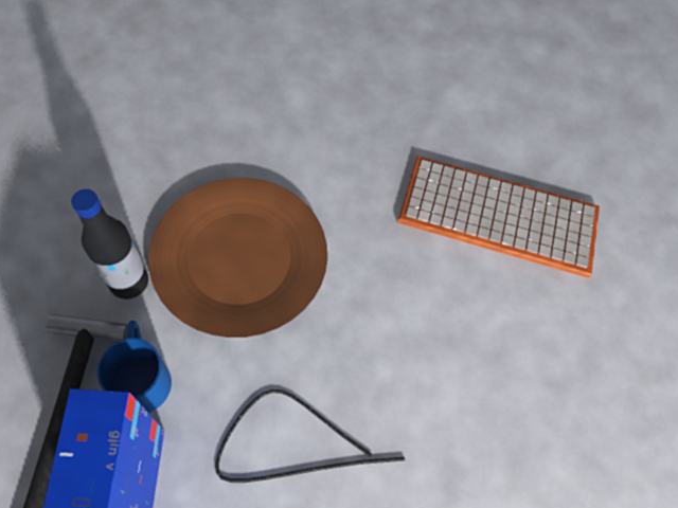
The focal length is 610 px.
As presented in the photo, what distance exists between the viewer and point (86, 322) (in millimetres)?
841

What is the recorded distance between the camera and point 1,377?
82.2 cm

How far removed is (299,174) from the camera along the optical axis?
101.0 cm

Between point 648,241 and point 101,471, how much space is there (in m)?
0.86

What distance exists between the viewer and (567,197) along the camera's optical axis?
1.01 metres

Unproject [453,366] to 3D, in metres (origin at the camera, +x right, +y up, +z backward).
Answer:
(0.162, -0.160, -0.885)

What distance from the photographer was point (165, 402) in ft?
2.71

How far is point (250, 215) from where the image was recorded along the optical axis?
963mm

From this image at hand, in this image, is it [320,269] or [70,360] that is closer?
[70,360]

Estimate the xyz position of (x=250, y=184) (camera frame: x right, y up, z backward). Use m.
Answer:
(-0.142, 0.111, -0.973)

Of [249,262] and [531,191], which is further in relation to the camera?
[531,191]

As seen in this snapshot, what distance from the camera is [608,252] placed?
991 mm

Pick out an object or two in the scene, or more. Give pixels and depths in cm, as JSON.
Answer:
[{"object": "keyboard", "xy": [501, 216], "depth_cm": 98.5}, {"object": "bottle", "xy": [109, 247], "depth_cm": 75.7}, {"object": "plate", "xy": [237, 257], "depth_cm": 92.9}, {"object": "mug", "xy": [136, 369], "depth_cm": 83.9}]

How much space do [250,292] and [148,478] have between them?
0.29 metres

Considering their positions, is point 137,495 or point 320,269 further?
point 320,269

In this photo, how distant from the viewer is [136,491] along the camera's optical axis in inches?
26.55

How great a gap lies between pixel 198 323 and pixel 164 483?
0.21 meters

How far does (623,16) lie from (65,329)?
1165 mm
